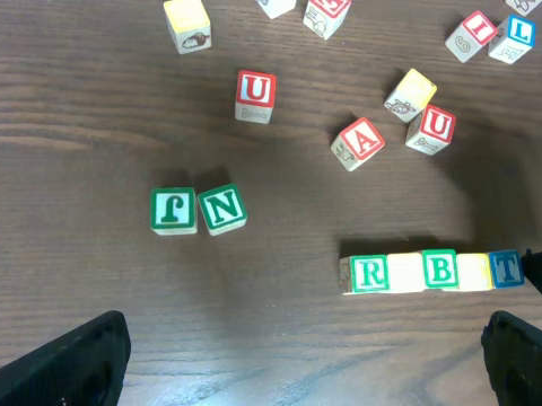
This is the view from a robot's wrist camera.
| gripper opening for the green cube near [221, 201] (mm) | 30 |
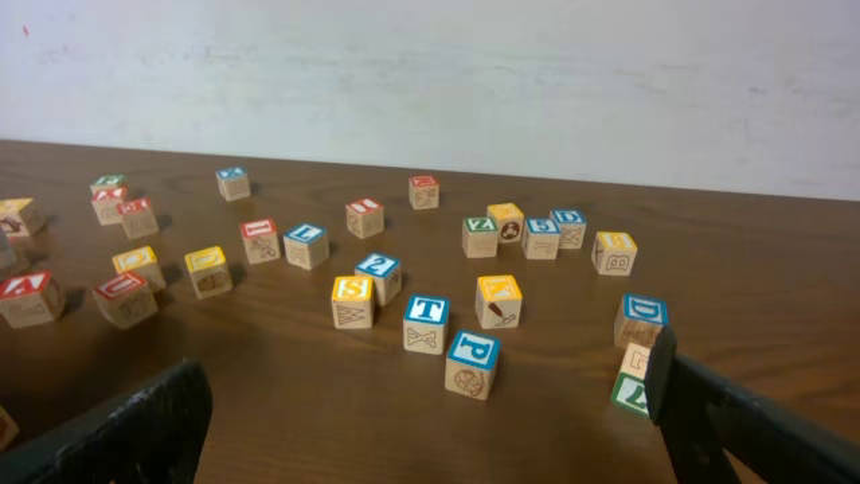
| gripper opening for the paler cube near [354, 287] (mm) | 31 |
